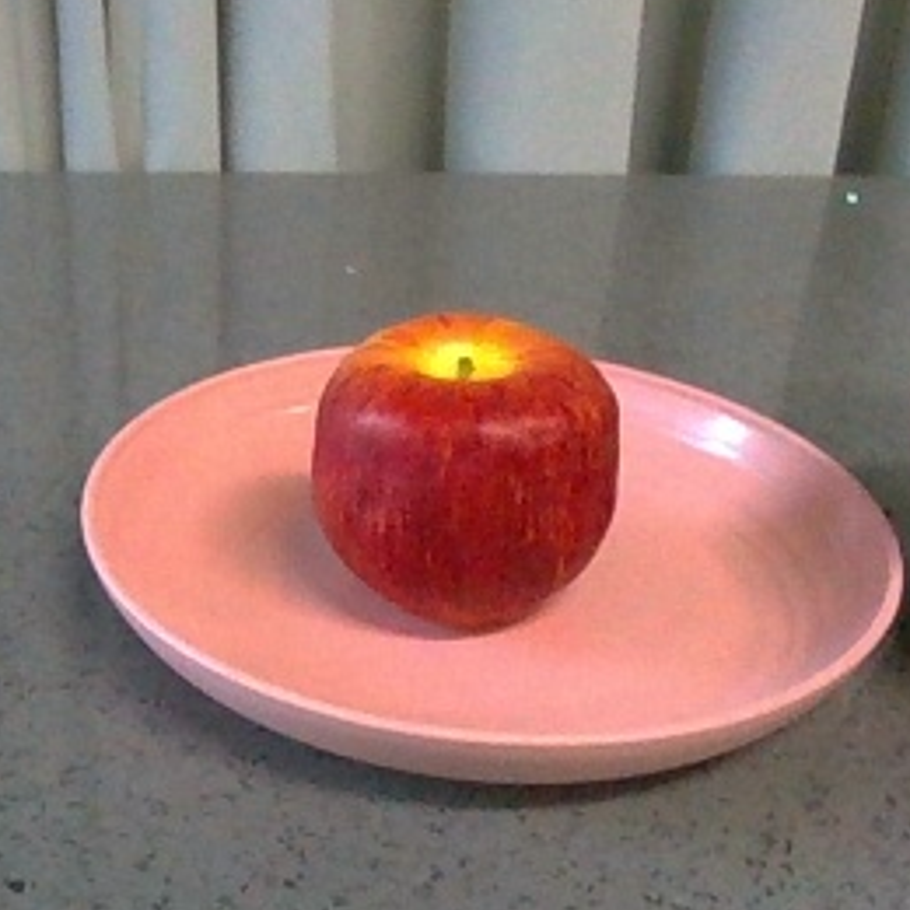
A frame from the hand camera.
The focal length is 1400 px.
Report the depth value at the plate at pixel column 740, row 586.
Options: 34.9cm | 21.5cm
34.9cm

the apple how wide
Options: 10.7cm | 16.7cm | 6.9cm
6.9cm

What's the z-distance of the apple from the camera?
Options: 29.7cm | 57.2cm
29.7cm

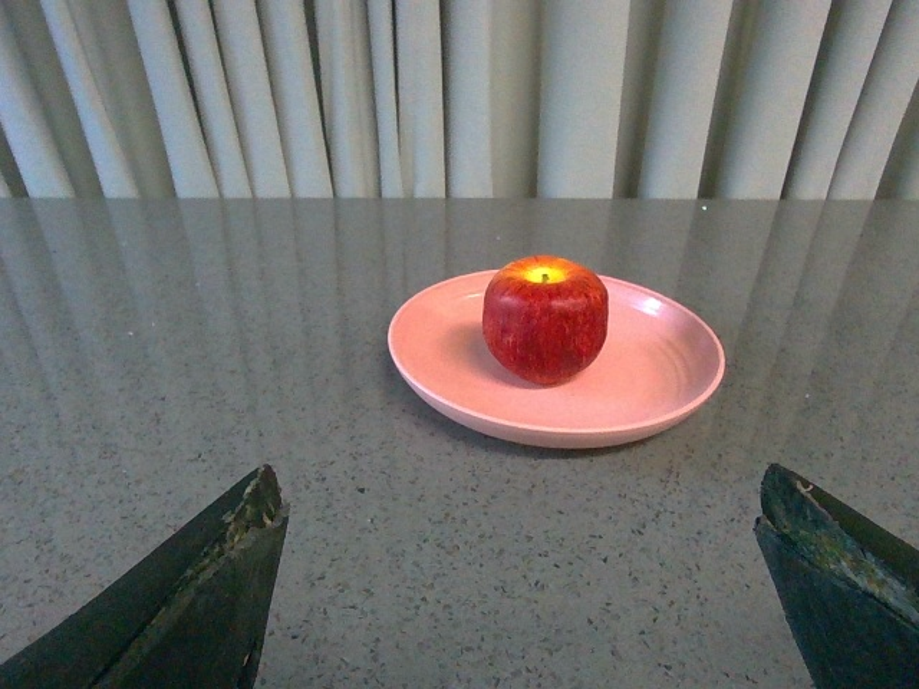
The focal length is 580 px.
Report the depth value at the plate.
Options: 67.9cm | 18.0cm | 9.3cm | 35.0cm
35.0cm

What's the z-distance of the apple from the camera?
Options: 7.2cm | 29.7cm | 14.6cm | 3.5cm
29.7cm

